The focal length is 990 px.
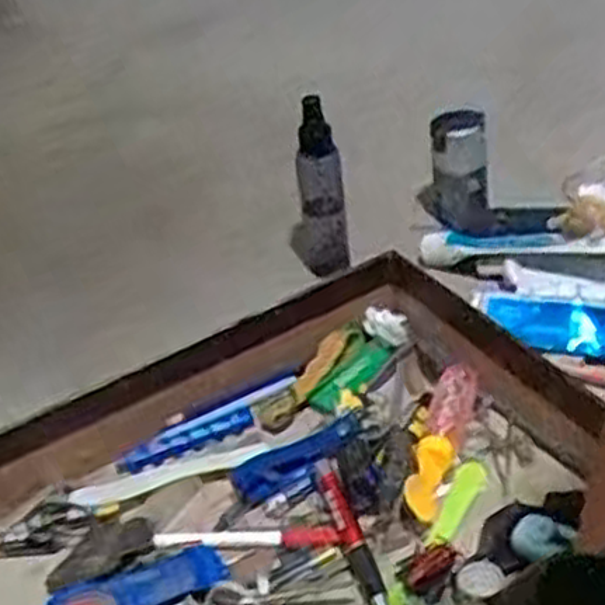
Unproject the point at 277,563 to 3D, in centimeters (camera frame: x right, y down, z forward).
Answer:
(-1.5, 15.5, 58.8)

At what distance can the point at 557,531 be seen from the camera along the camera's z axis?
0.56 meters

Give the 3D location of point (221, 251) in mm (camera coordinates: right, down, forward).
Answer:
(-77, -48, 958)

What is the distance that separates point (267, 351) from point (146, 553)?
6.71 inches

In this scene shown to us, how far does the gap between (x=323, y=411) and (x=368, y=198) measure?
51.8 cm

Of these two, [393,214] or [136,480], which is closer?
[136,480]

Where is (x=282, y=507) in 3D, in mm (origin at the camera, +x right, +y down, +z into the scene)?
(-12, 129, 626)

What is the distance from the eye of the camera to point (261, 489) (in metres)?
0.63

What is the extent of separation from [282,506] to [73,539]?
0.432 ft

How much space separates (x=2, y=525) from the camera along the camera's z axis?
64.7 centimetres

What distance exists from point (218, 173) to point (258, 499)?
0.43m

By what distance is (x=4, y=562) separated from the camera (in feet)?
2.05

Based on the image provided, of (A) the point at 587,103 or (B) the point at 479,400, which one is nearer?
(B) the point at 479,400

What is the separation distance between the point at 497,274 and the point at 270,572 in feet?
1.09

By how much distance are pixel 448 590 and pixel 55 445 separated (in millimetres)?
269

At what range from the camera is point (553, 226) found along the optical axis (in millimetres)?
797

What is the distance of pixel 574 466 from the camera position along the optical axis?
615mm

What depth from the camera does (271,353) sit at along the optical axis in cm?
70.7

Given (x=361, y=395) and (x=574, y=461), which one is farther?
(x=361, y=395)

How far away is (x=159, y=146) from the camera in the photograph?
1038 mm

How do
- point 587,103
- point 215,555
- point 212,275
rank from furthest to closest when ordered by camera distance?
point 587,103 → point 212,275 → point 215,555

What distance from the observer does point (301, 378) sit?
699mm

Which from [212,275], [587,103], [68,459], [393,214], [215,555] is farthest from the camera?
[393,214]
